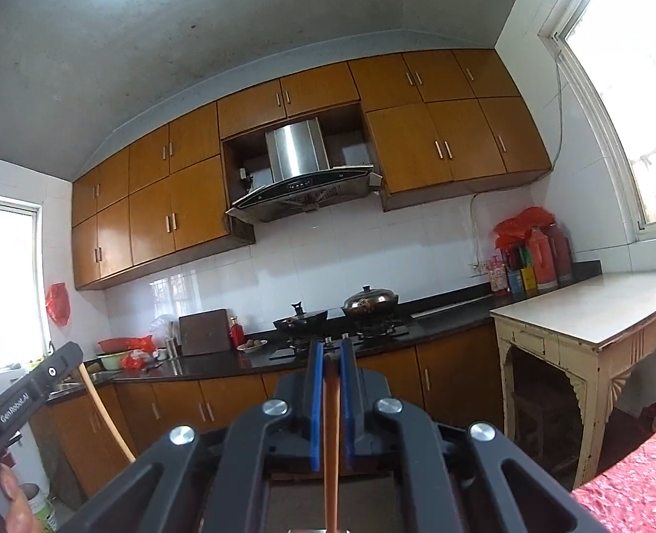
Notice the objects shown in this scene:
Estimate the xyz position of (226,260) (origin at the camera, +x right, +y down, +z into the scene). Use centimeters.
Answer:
(-69.0, -4.4, 197.5)

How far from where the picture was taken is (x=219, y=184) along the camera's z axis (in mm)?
1621

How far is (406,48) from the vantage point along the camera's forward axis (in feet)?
5.003

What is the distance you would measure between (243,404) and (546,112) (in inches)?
91.47

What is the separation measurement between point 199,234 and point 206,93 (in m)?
1.004

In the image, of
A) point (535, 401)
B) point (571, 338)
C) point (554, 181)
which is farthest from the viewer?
point (554, 181)

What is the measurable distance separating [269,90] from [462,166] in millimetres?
1222

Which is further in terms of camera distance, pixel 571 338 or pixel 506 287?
pixel 506 287

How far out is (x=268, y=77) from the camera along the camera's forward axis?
1.629 m

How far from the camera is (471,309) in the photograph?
1471mm

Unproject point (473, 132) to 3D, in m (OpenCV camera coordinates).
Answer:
(0.824, -0.770, 1.446)

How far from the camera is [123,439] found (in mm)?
1357

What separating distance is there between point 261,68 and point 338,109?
0.625m

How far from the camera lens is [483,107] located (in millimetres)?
1443

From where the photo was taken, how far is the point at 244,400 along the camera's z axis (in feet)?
4.388

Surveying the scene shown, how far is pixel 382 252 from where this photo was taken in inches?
72.35

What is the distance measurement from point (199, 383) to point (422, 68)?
220.7 centimetres

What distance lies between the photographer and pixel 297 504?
1119 mm

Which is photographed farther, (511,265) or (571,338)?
(511,265)

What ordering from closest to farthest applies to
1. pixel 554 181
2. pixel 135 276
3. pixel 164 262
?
1. pixel 554 181
2. pixel 164 262
3. pixel 135 276

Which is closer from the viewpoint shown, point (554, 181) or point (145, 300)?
point (554, 181)

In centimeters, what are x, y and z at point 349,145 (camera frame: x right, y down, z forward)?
(14.2, -80.7, 189.9)

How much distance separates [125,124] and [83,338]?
5.676ft
